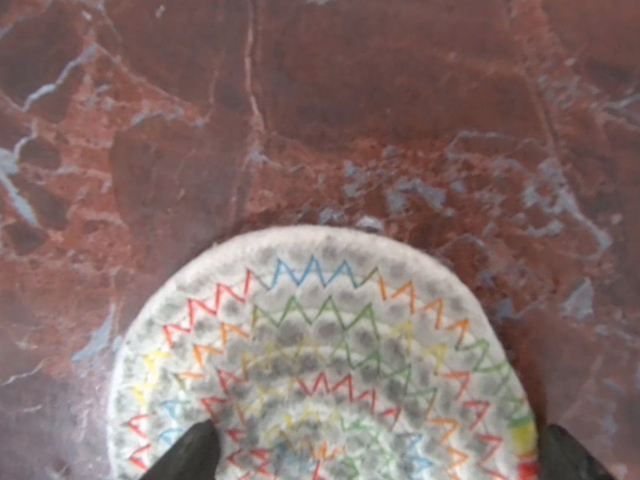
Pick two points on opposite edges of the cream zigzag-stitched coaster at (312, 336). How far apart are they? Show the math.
Actual size ≈ 9.7 cm
Edge pixels: (110, 395), (524, 395)
Size in pixels = 524 - 110 = 414 px
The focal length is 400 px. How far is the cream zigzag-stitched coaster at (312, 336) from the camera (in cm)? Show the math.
Depth = focal length * actual size / size in pixels = 400 * 9.7 / 414 = 9.4 cm
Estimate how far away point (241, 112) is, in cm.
8.9
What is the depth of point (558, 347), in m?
0.093
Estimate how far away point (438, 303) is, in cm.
8.6
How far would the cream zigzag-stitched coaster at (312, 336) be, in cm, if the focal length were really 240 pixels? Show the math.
Depth = focal length * actual size / size in pixels = 240 * 9.7 / 414 = 5.6 cm
